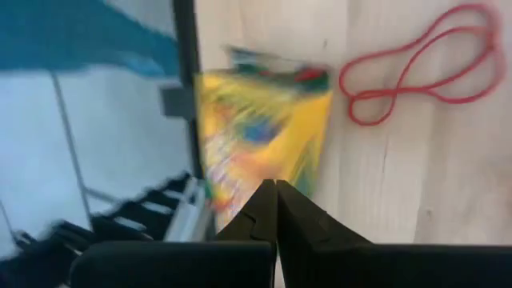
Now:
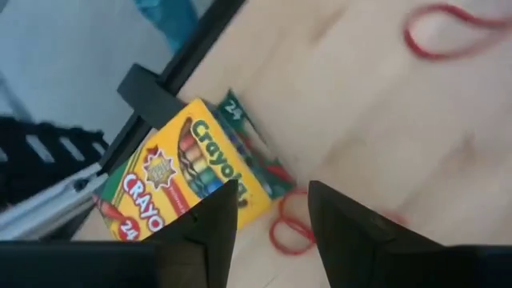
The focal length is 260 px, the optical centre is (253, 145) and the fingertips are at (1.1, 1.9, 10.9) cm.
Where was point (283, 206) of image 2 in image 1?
[343, 83]
